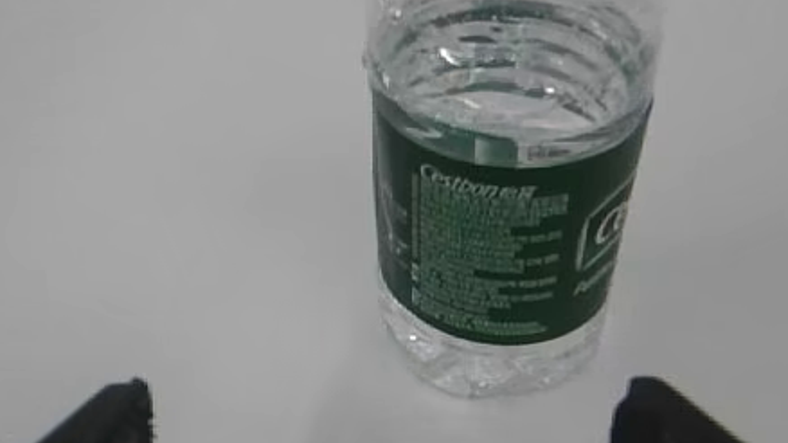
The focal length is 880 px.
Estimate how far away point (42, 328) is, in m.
0.248
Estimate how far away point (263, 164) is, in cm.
29.5
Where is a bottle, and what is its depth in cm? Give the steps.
Position in the image: (468, 207)
Edge pixels: (375, 111), (648, 111)
Apparent size = 648 - 375 = 273 px
Physical size ~ 5.5 cm
Depth = focal length * physical size / apparent size = 880 * 5.5 / 273 = 17.7 cm
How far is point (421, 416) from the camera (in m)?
0.224
